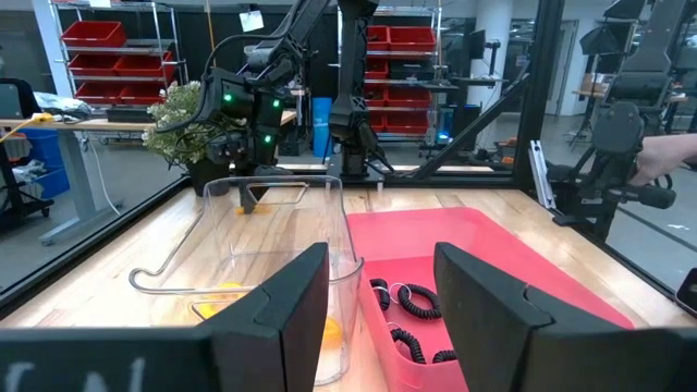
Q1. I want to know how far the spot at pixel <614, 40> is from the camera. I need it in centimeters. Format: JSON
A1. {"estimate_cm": 349.9}

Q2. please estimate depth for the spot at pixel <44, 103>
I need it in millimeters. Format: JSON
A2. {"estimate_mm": 1907}

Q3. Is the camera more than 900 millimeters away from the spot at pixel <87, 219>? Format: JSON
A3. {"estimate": true}

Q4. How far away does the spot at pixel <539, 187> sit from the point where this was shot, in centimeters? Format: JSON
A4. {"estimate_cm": 67.5}

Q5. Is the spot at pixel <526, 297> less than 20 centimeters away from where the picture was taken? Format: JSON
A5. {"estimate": true}

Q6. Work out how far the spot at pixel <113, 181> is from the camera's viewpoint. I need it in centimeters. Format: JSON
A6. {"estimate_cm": 295.7}

